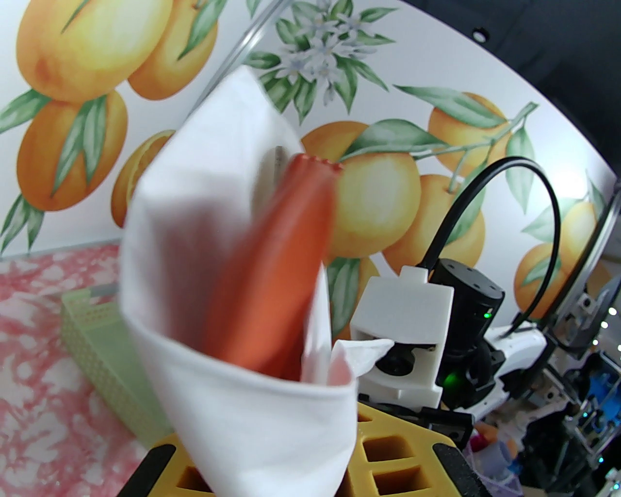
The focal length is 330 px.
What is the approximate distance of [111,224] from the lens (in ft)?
2.385

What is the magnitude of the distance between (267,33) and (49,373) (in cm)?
86.2

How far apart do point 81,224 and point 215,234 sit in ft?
2.414

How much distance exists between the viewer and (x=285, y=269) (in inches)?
2.46

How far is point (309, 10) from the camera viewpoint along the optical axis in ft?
2.186

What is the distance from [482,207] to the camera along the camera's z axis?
0.639 meters

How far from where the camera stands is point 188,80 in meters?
0.648

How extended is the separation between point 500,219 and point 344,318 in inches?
16.94

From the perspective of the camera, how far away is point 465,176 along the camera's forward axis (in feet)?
2.103

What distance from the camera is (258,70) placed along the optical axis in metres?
0.715

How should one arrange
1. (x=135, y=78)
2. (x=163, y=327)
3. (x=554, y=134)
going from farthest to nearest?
1. (x=554, y=134)
2. (x=135, y=78)
3. (x=163, y=327)

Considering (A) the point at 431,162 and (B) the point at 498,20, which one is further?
(B) the point at 498,20

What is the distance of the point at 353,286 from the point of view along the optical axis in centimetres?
72.7

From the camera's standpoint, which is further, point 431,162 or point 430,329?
point 431,162

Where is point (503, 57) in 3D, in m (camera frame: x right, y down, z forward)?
(2.155, -2.043, 2.471)

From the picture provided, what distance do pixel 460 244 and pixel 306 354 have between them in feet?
2.262

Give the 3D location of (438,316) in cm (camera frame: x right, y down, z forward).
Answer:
(5.6, 2.7, 12.4)

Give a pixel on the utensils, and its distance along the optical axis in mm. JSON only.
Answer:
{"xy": [271, 272], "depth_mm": 60}
